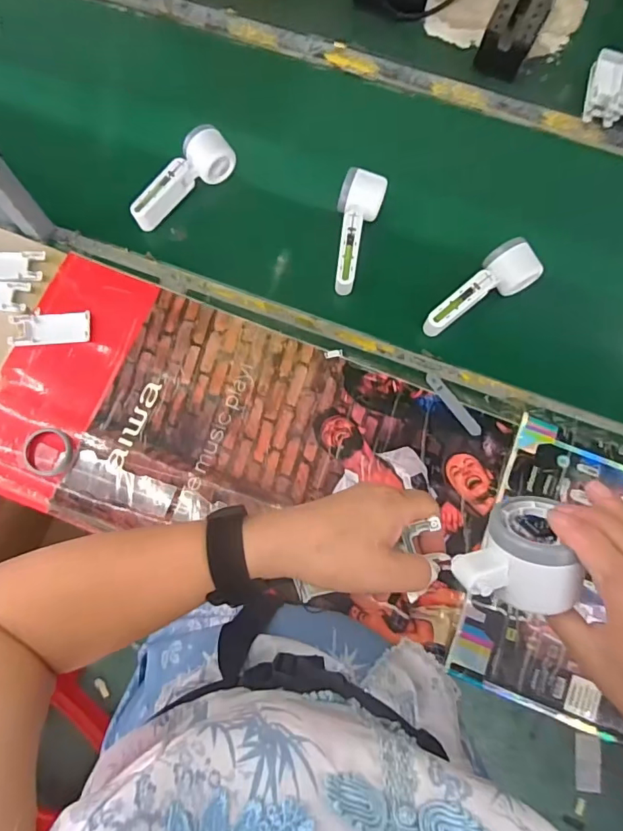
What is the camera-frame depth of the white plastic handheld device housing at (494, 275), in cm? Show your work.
Opposite edges: (422, 330), (538, 257)
Real span across the view ~ 17.8 cm
Apparent span = sqrt((538 - 422)**2 + (330 - 257)**2) = 137 px
Focal length ~ 500 px
Distance = focal length * real span / apparent span = 500 * 17.8 / 137 = 65.0 cm
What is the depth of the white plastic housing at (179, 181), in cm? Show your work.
Opposite edges: (225, 138), (138, 226)
Real span across the view ~ 17.2 cm
Apparent span = sqrt((225 - 138)**2 + (226 - 138)**2) = 124 px
Distance = focal length * real span / apparent span = 500 * 17.2 / 124 = 69.4 cm
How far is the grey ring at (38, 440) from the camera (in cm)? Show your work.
Opposite edges: (22, 451), (74, 451)
Real span across the view ~ 6.4 cm
Apparent span = 74 - 22 = 52 px
Distance = focal length * real span / apparent span = 500 * 6.4 / 52 = 61.5 cm
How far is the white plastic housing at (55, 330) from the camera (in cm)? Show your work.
Opposite edges: (9, 338), (91, 334)
Real span across the view ~ 10.7 cm
Apparent span = sqrt((91 - 9)**2 + (338 - 334)**2) = 82 px
Distance = focal length * real span / apparent span = 500 * 10.7 / 82 = 65.2 cm
